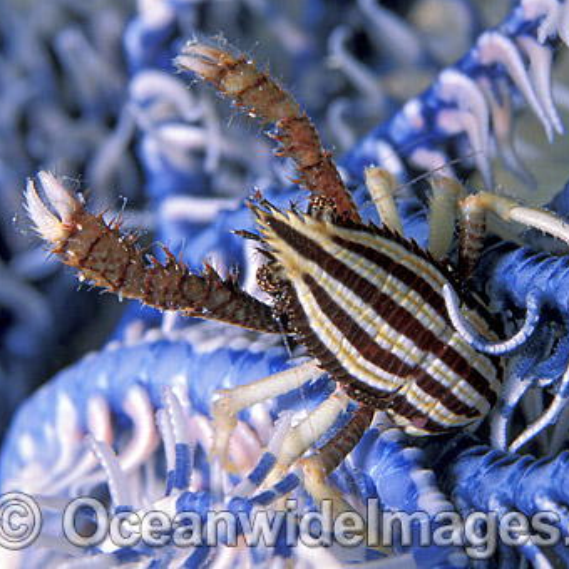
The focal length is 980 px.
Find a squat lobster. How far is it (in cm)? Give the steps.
Location: (327, 288)
Endpoints: (41, 173), (497, 363)
Size in the image = sqrt((497 - 41)**2 + (363 - 173)**2) = 494 px
Actual size ~ 2.4 cm
Distance = focal length * actual size / size in the image = 980 * 2.4 / 494 = 4.8 cm
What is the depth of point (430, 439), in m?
0.051
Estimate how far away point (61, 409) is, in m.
0.062
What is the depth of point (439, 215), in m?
0.053
